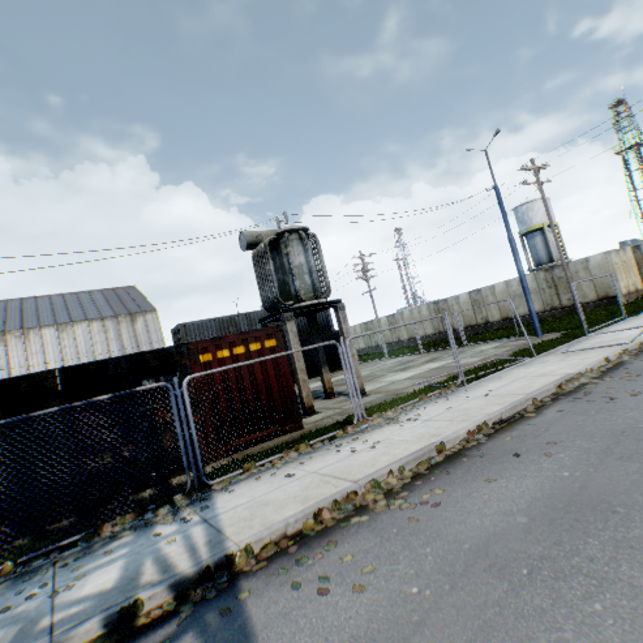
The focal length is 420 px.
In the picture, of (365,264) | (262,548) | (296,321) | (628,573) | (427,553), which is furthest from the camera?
(365,264)

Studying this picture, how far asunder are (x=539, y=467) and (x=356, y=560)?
281 centimetres

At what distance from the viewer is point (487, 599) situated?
3.45 metres

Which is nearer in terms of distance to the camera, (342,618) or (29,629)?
(342,618)

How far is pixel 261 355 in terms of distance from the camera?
38.6ft

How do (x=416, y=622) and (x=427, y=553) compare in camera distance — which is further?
(x=427, y=553)

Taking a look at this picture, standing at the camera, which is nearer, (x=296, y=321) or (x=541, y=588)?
(x=541, y=588)

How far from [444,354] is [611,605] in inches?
841

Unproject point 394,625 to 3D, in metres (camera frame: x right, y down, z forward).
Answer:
(0.61, 2.44, 3.50)

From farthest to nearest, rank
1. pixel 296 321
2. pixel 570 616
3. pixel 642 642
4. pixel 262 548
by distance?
1. pixel 296 321
2. pixel 262 548
3. pixel 570 616
4. pixel 642 642

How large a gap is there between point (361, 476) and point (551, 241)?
4671cm

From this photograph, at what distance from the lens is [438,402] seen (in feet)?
35.1

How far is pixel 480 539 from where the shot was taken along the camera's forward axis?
4.33 m

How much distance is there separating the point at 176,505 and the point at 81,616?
9.36 ft

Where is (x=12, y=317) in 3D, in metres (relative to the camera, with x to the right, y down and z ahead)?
(-34.22, -0.65, 50.26)

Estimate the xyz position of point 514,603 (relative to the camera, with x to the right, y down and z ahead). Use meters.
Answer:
(1.53, 2.21, 3.31)

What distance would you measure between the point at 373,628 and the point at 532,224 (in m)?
49.8

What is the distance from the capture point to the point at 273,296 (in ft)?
49.6

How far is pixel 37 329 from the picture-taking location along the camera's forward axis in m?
47.6

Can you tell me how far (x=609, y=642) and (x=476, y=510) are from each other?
225 centimetres

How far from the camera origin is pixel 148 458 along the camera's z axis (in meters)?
10.1

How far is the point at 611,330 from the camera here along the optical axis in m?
15.4

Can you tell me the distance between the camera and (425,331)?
127 ft
